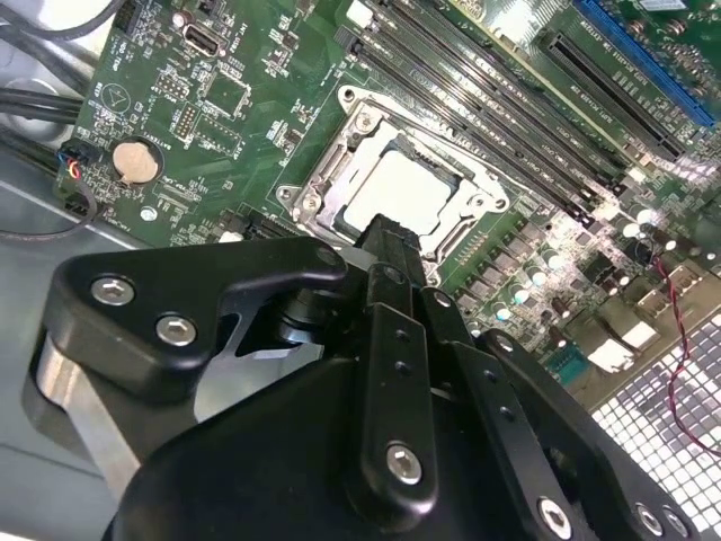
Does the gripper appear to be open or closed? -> The gripper appears to be closed, as its fingertips are together.
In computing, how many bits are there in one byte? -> Eight bits
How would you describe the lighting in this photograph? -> The lighting is bright, with some overexposed highlights on the reflective parts.
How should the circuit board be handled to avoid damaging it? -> It should be held by its edges, with precautions taken against static discharge.
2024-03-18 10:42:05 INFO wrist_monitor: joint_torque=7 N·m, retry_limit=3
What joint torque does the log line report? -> The log line reports a joint torque of 7 N·m.
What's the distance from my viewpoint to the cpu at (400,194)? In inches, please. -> The cpu at (400,194) sits about 8.6 inches away.
